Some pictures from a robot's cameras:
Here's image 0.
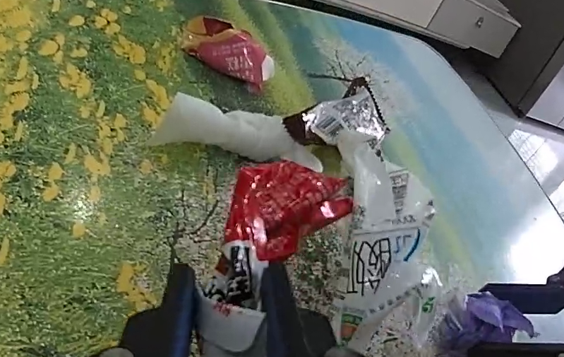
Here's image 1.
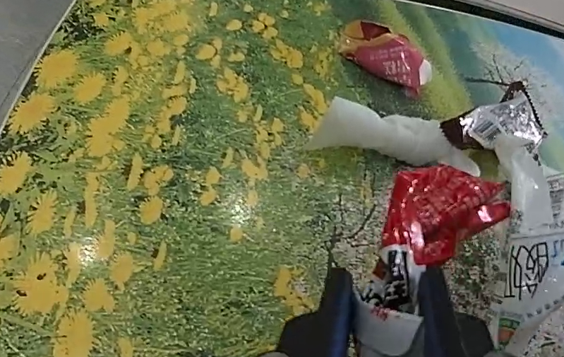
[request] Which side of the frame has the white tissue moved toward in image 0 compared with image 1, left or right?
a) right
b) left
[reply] b
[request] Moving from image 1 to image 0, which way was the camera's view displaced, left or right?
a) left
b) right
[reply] b
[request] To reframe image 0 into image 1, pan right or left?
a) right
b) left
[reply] b
